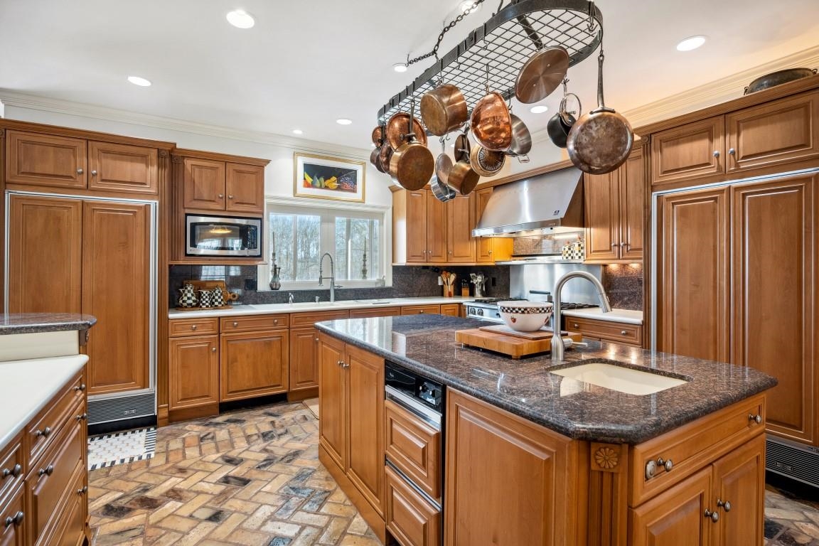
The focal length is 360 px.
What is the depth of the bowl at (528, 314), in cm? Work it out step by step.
Opposite edges: (498, 310), (552, 310)
Actual span ~ 28.3 cm
Span in the image = 552 - 498 = 54 px
Depth = focal length * actual span / span in the image = 360 * 28.3 / 54 = 188.7 cm
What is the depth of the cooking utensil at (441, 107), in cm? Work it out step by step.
Opposite edges: (443, 84), (443, 135)
Actual span ~ 25.4 cm
Span in the image = 135 - 84 = 51 px
Depth = focal length * actual span / span in the image = 360 * 25.4 / 51 = 179.3 cm
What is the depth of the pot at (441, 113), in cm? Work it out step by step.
Opposite edges: (422, 120), (465, 99)
Actual span ~ 23.6 cm
Span in the image = sqrt((465 - 422)**2 + (120 - 99)**2) = 48 px
Depth = focal length * actual span / span in the image = 360 * 23.6 / 48 = 177.0 cm
